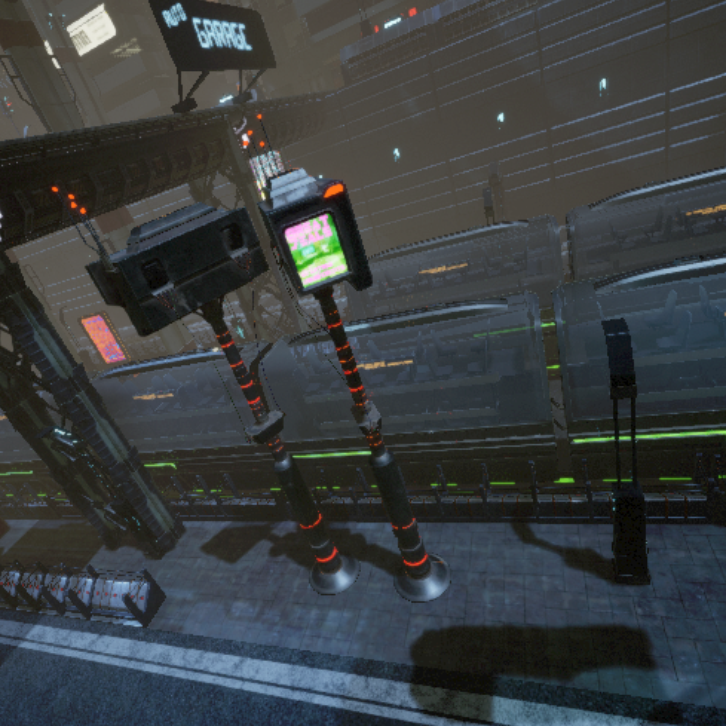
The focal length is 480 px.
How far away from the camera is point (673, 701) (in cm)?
817

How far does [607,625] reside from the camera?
31.3 ft

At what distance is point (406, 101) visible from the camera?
103 feet

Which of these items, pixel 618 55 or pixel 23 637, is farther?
pixel 618 55

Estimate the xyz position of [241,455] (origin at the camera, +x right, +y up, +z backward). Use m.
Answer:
(-4.24, -3.20, -15.89)

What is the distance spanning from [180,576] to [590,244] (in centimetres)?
2681

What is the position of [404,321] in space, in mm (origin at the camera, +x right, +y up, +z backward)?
(1070, 1079, -13116)

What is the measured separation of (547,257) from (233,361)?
23810mm

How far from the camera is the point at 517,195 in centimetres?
3249

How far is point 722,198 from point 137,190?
99.6ft

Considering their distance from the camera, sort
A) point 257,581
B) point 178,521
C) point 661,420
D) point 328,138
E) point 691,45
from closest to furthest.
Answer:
point 661,420
point 257,581
point 178,521
point 691,45
point 328,138

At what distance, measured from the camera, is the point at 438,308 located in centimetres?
1289

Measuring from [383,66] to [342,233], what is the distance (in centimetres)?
2946

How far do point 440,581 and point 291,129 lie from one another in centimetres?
2549

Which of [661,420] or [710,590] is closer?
[710,590]

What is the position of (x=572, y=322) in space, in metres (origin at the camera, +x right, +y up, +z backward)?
(8.73, 1.60, -20.92)

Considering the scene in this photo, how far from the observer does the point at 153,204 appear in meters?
39.1

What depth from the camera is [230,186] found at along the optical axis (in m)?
36.8

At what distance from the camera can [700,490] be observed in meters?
10.7

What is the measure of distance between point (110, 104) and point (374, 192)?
34.1m

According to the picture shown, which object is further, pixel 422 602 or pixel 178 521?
pixel 178 521

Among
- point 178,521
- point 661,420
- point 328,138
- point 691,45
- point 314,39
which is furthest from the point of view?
point 314,39

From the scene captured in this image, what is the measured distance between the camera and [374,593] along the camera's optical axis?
11587 mm
